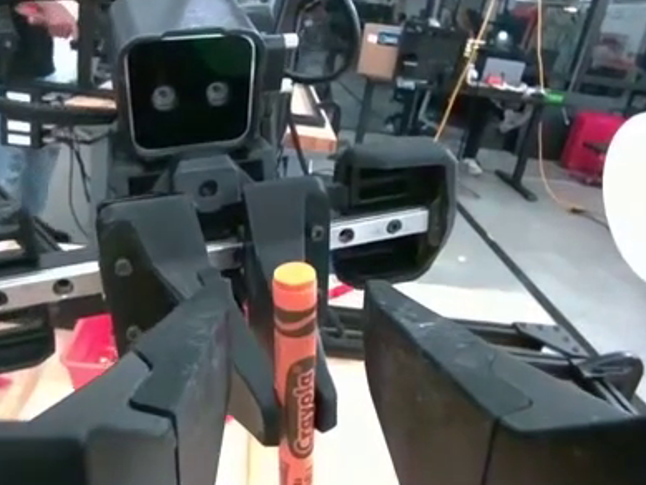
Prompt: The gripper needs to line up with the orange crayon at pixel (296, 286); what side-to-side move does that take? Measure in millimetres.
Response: left: 3

